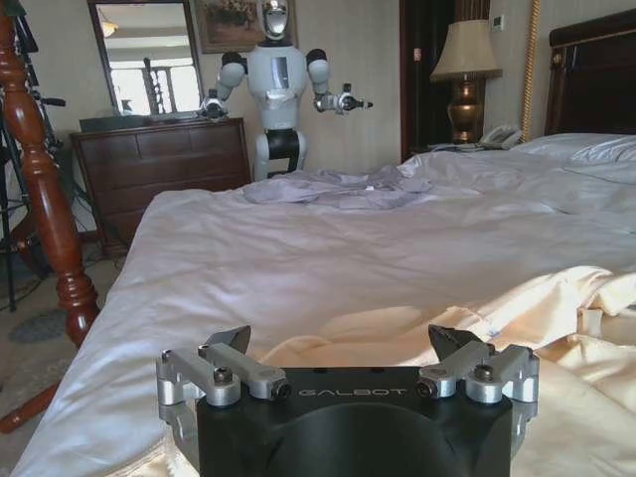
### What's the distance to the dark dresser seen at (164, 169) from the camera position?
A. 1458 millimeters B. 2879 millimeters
B

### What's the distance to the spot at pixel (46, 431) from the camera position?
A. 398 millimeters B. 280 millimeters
A

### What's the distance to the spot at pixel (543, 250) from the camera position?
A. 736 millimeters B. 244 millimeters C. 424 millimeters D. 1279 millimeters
A

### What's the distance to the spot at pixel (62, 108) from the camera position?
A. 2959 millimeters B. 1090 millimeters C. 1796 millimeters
A

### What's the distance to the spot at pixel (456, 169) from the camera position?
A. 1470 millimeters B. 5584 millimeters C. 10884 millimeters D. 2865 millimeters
A

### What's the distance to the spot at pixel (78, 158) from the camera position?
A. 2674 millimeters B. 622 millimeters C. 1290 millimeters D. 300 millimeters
A

